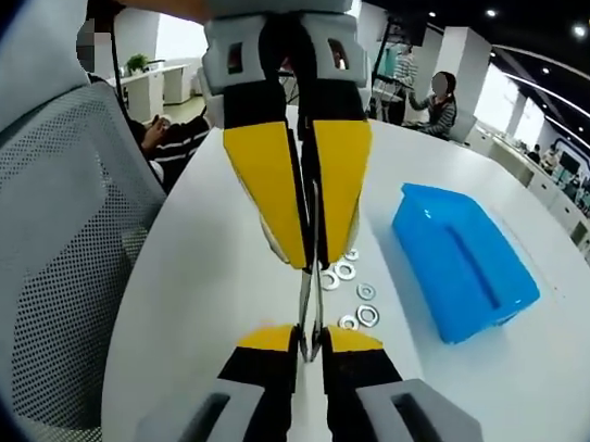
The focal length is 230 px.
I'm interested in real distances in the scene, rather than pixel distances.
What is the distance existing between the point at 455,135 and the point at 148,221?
94.30 inches

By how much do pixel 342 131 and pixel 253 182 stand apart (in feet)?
0.111

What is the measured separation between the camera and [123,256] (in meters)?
0.180

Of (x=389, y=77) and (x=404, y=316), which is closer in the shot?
(x=404, y=316)

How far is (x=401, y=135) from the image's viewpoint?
0.597 m

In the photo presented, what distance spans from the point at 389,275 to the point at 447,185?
30.6 cm

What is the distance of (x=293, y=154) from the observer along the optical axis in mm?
71

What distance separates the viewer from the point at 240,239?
20.4 cm

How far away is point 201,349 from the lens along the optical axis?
124 mm

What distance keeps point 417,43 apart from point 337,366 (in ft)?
6.492

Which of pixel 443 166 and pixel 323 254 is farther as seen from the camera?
pixel 443 166

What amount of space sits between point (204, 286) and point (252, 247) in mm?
56

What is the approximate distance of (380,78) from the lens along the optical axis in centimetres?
150.3

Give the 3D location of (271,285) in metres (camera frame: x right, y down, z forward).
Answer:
(-0.019, 0.049, 0.172)

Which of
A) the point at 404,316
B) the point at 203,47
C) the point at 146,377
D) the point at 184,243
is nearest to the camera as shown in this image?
the point at 146,377

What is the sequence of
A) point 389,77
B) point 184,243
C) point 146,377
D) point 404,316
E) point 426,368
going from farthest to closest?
point 389,77 → point 184,243 → point 404,316 → point 426,368 → point 146,377

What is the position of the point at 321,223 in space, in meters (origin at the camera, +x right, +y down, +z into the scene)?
(0.008, 0.001, 0.069)

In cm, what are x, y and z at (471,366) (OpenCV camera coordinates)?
(14.4, 12.3, 11.9)

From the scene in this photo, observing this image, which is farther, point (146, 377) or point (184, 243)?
point (184, 243)

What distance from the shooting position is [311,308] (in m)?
0.161

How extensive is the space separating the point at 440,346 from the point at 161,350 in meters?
0.208

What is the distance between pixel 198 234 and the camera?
0.660ft

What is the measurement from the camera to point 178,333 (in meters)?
0.128
